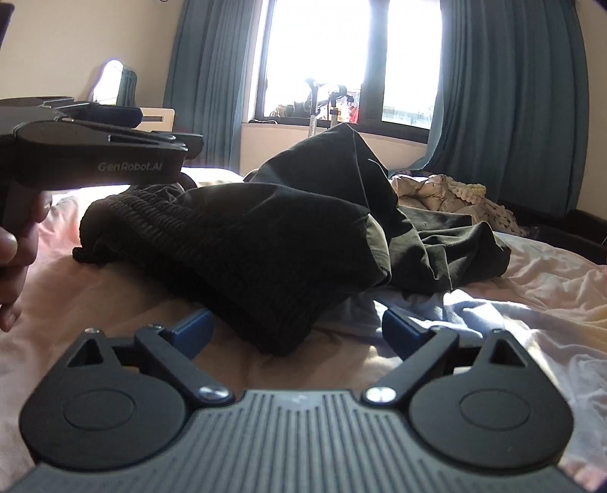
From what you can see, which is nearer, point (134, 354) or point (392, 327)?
point (134, 354)

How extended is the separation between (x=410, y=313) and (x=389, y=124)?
5.459 ft

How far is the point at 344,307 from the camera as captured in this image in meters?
0.27

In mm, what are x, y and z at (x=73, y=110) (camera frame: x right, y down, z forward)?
(-161, -96, 138)

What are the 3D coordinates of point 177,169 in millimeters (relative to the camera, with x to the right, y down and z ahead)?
(-65, -41, 142)

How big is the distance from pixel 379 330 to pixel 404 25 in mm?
2061

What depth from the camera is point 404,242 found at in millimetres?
344

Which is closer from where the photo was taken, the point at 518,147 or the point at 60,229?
the point at 60,229

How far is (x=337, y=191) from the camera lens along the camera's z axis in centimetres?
30.7

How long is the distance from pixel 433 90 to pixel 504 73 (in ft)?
1.72

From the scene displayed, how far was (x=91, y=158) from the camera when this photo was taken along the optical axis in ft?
0.30

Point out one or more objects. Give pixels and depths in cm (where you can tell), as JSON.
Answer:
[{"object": "black trousers", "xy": [266, 235], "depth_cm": 20.0}, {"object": "bed", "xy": [531, 303]}]

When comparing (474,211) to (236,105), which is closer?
(474,211)

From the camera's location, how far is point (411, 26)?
54.37 inches

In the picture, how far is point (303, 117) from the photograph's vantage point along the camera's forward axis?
1.91 metres

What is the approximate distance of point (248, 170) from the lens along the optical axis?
1.90 metres

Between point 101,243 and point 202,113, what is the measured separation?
73.61 inches

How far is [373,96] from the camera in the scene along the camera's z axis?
1.64 metres
